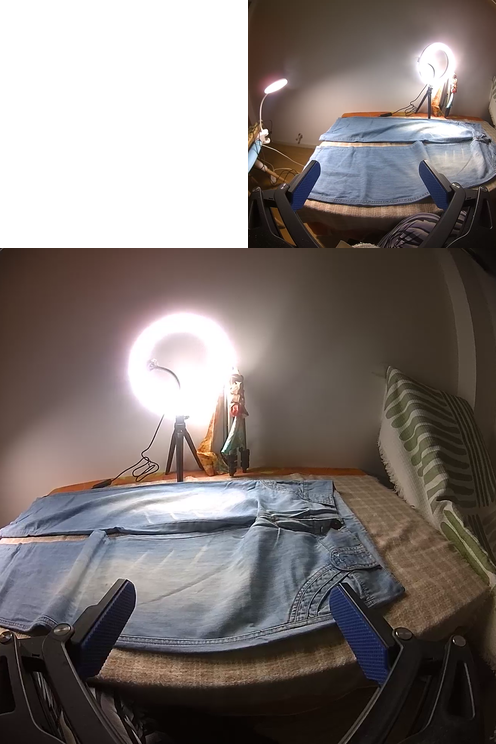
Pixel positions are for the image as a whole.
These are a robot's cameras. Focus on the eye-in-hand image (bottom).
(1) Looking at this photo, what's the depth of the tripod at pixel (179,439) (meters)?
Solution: 0.646 m
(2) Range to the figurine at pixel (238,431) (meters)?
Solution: 0.664 m
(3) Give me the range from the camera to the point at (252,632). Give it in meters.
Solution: 0.253 m
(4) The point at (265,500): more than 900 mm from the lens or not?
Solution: nope
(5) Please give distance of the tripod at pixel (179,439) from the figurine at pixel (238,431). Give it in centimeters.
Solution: 17.0 cm
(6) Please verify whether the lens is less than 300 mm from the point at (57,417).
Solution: nope
